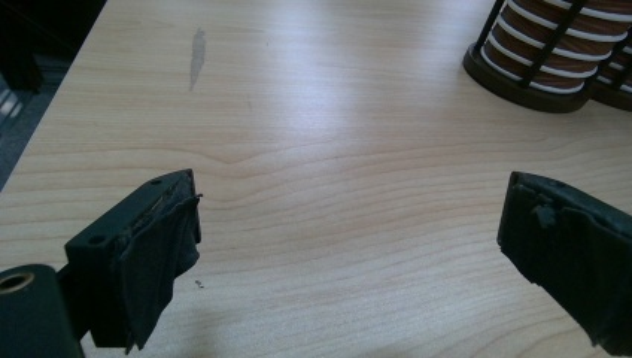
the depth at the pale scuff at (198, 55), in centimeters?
Approximately 23.0 centimeters
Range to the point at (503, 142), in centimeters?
Approximately 21.5 centimeters
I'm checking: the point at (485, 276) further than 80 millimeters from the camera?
Yes
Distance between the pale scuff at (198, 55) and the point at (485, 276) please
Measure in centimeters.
Approximately 22.3 centimeters
